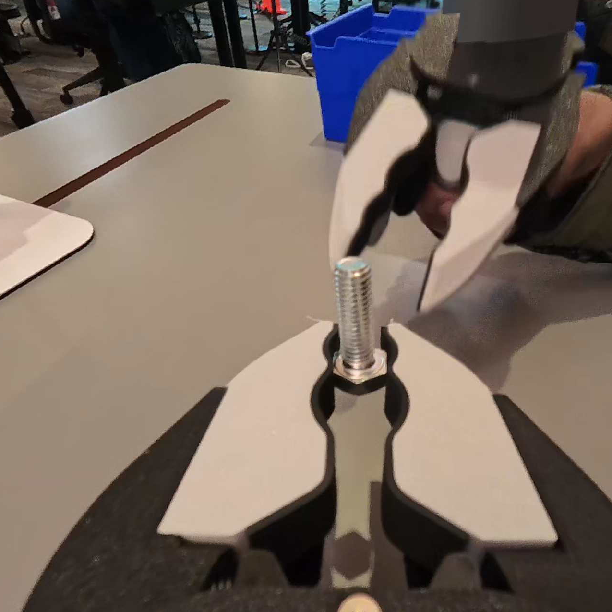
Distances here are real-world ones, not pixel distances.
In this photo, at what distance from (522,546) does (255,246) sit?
30.9cm

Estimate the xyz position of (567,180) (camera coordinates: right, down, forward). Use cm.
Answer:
(15.7, -7.4, 21.8)

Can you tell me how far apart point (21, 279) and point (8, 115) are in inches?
131.77

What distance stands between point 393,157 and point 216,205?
251 millimetres

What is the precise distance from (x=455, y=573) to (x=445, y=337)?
21.0 centimetres

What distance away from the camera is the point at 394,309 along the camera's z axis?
26.9 cm

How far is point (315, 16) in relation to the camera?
13.821 ft

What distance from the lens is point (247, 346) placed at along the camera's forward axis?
25.6 centimetres

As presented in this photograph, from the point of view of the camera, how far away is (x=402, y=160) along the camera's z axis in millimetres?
182

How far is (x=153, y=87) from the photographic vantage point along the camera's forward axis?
0.691m

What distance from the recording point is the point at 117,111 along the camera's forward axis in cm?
60.8

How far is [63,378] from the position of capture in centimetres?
25.0

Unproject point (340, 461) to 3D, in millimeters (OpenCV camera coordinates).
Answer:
(19, 80, 189)

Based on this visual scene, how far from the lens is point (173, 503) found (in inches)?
2.67

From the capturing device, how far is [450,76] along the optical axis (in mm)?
181

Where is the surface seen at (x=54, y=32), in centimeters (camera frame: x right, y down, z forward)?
(-139.9, -155.1, 275.9)
